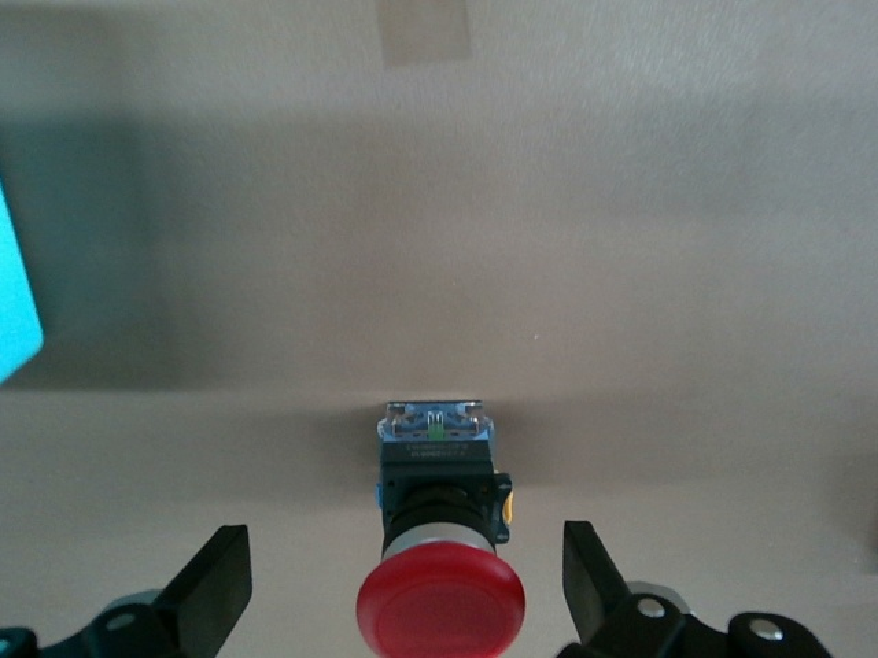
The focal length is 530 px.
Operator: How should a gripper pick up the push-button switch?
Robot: Grip it gently by the sides of its dark body, without pressing the cap or squeezing the clear plastic end.
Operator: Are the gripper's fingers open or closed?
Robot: The gripper's fingers are open.
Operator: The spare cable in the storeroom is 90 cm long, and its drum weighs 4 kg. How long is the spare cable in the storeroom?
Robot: 90 cm
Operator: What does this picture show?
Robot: A push-button switch with a round red cap lies on a plain pale surface between two black gripper fingers, with part of a bright cyan object at the left edge.
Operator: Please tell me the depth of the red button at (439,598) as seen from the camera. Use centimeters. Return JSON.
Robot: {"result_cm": 12.6}
